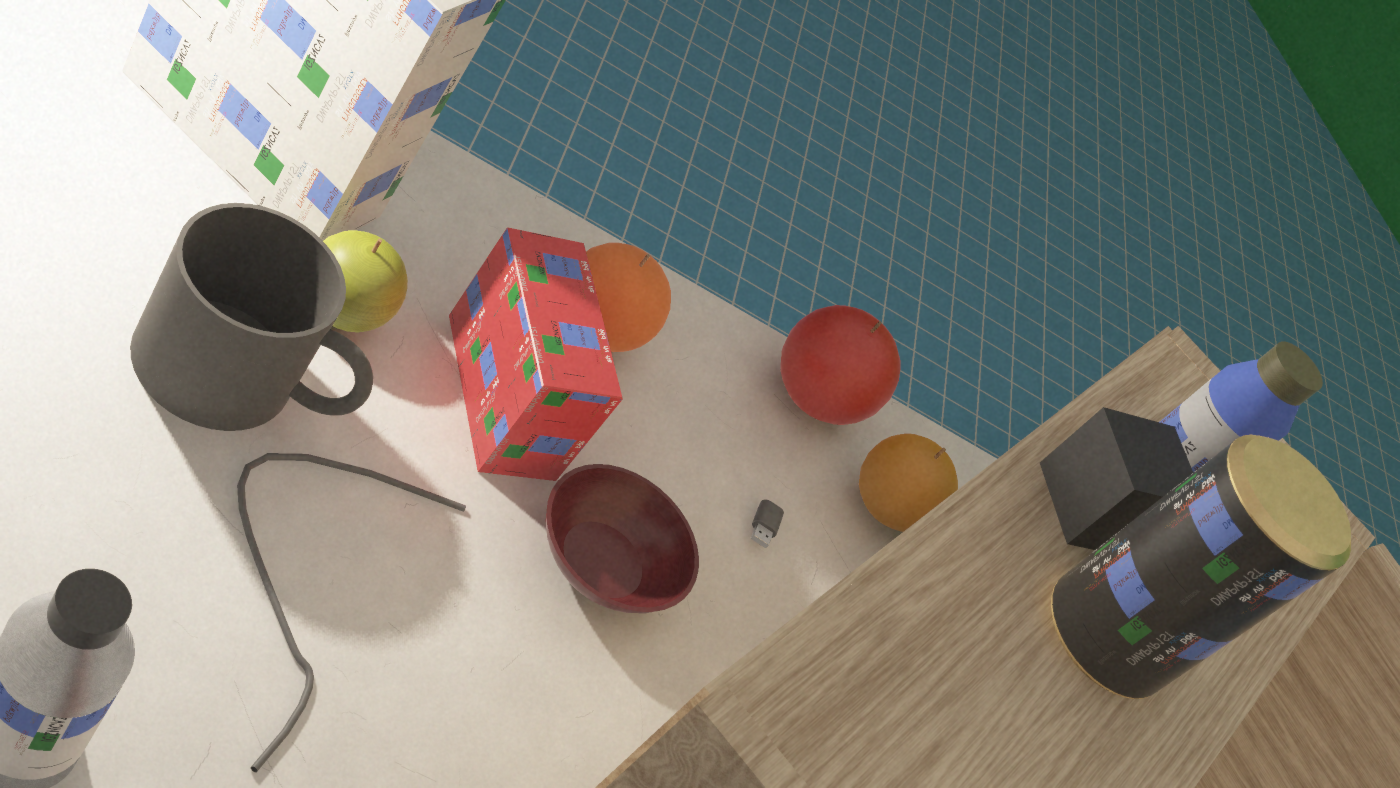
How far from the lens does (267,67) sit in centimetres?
95.2

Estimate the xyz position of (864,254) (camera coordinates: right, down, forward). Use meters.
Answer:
(0.248, -0.210, 2.468)

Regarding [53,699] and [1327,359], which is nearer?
[53,699]

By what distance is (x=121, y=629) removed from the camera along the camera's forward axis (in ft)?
2.168

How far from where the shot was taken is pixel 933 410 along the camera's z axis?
2321 mm

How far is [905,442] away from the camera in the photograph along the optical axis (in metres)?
1.106

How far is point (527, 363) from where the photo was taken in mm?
932

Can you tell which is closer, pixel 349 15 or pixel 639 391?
pixel 349 15

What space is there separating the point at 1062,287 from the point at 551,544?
6.340 feet

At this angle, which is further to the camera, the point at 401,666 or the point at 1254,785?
the point at 1254,785

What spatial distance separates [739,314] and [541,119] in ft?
3.734

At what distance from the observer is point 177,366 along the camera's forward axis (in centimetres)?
85.9

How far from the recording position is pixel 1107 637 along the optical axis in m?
0.713

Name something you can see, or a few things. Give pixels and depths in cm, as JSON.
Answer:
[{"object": "box", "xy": [533, 356], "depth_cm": 92.7}, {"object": "block", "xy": [1112, 474], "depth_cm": 76.6}]

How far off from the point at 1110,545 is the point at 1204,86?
3.058 metres

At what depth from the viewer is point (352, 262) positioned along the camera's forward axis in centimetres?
94.3

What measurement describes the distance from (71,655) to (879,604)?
33.0 cm

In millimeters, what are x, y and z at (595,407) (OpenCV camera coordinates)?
(-60, 8, 941)
